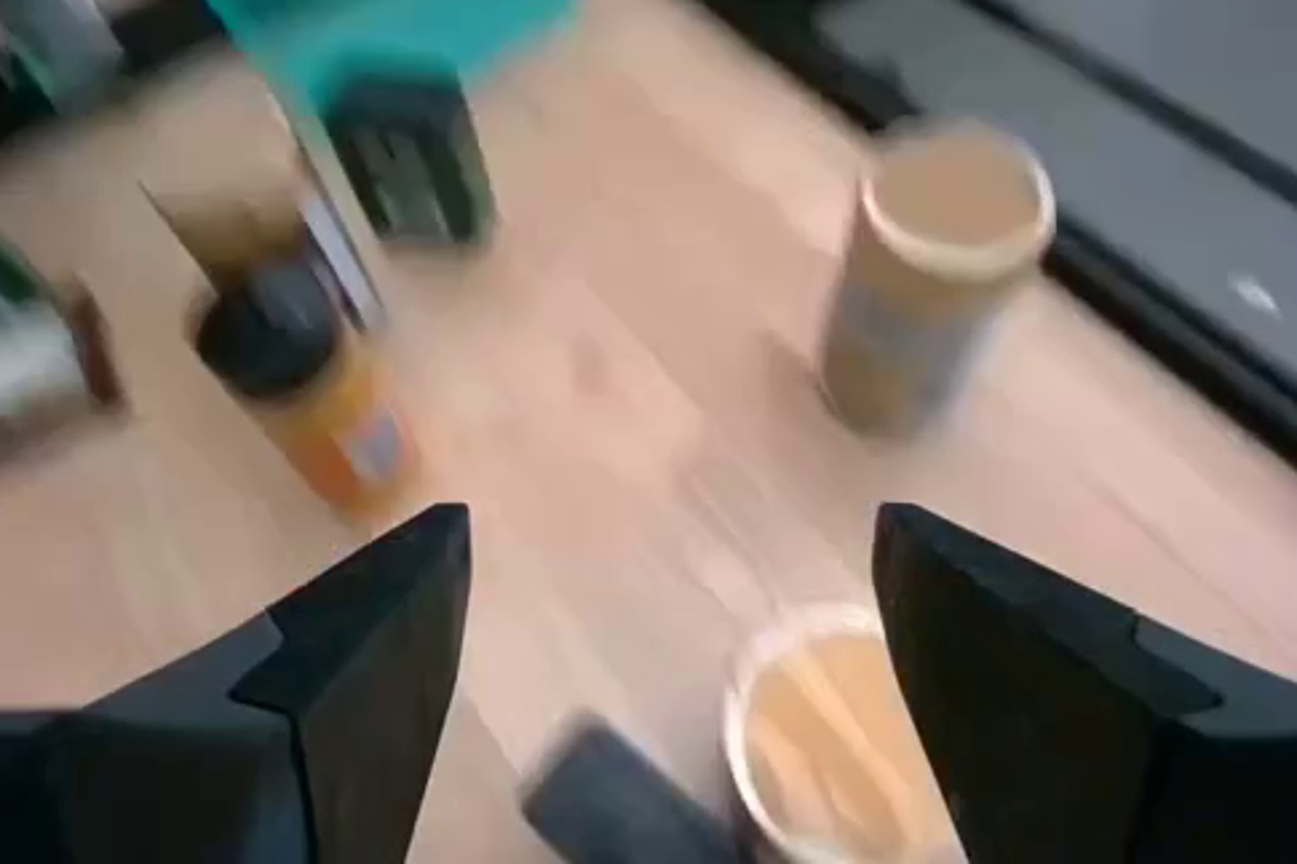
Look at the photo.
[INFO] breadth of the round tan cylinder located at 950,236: 5 cm.
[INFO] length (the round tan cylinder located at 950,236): 12 cm.
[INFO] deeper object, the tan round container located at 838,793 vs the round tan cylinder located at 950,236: The round tan cylinder.
